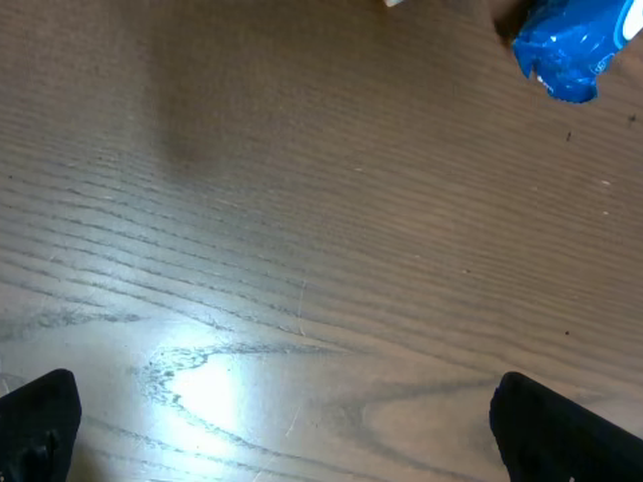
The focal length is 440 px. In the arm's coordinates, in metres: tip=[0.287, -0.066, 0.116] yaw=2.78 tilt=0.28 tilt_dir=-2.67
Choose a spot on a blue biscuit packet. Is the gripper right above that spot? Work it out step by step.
Blue biscuit packet: pixel (576, 32)
Going straight down, the gripper lands at: (232, 246)
Offset right in the image: about 0.145 m
Offset up in the image: about 0.098 m
Image right, in the arm's axes = (cos(yaw), sin(yaw)) = (cos(2.78), sin(2.78)) = (-0.935, 0.354)
Image up, in the arm's axes = (-sin(yaw), cos(yaw)) = (-0.354, -0.935)
Move = offset right * image right + offset up * image up = 0.145 * (-0.935, 0.354) + 0.098 * (-0.354, -0.935) = (-0.170, -0.040) m
Goal = tip + move = (0.287, -0.066) + (-0.170, -0.040) = (0.117, -0.106) m
Length of the move = sqrt((-0.170)^2 + (-0.040)^2) = 0.175 m
Lined up (within 0.02 m)? 0.175 >= 0.02, so no
